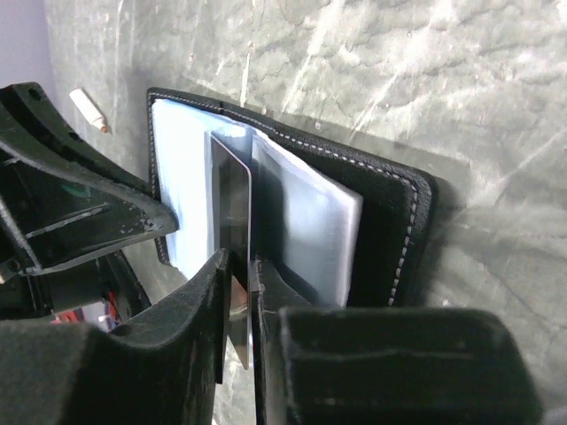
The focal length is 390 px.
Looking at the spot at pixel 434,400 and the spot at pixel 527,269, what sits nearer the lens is the spot at pixel 434,400.
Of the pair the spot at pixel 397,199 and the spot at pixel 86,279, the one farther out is the spot at pixel 86,279.
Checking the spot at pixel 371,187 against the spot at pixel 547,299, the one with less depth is the spot at pixel 547,299.
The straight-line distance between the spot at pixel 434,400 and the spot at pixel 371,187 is 7.5cm.
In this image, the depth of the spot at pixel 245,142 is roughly 14.0cm.
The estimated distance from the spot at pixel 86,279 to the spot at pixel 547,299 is 39.5cm.
